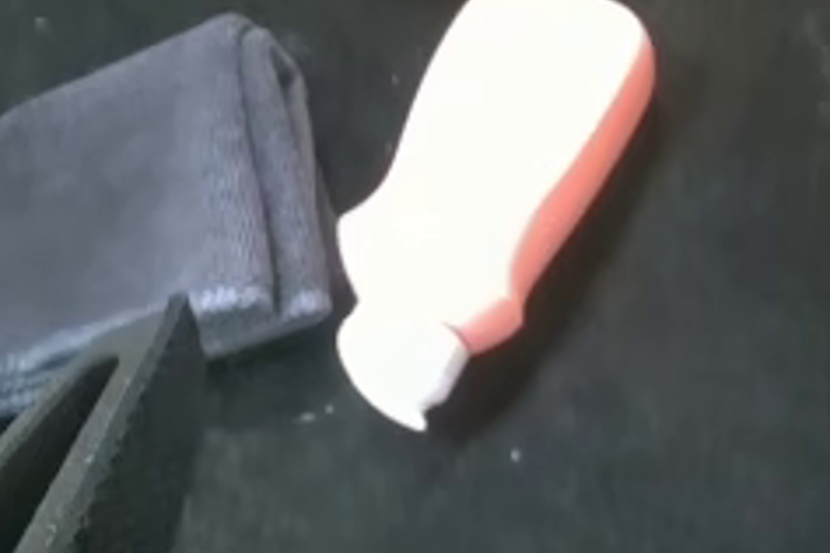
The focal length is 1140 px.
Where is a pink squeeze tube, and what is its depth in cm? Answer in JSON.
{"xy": [544, 64], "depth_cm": 27.7}
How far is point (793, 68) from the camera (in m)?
0.294
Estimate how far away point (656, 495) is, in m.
0.253
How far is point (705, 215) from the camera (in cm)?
28.1
